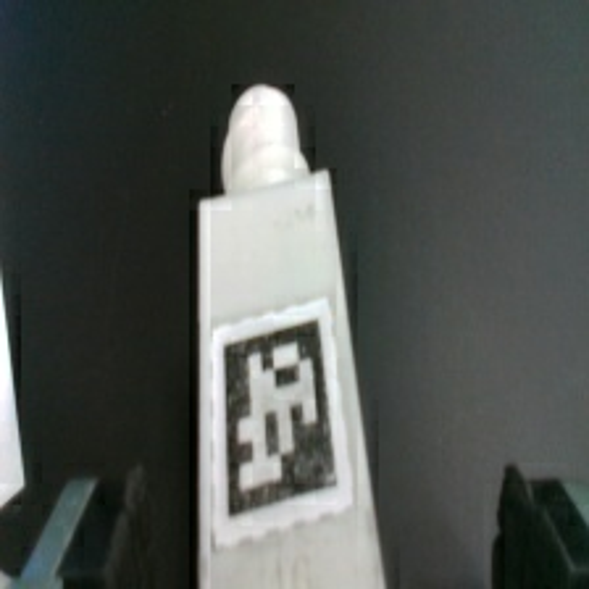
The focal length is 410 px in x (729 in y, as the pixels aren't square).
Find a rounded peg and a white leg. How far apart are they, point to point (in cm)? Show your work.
Rounded peg: at (264, 122), depth ≈ 10.9 cm
White leg: at (274, 356), depth ≈ 8.1 cm
Difference across the image ≈ 3.2 cm
Depth difference = 10.9 − 8.1 = 2.8 cm
Distance = √(difference across the image² + depth difference²) = √(3.2² + 2.8²) = 4.3 cm
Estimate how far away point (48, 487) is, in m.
0.107
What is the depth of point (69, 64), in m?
0.162
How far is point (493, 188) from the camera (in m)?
0.130
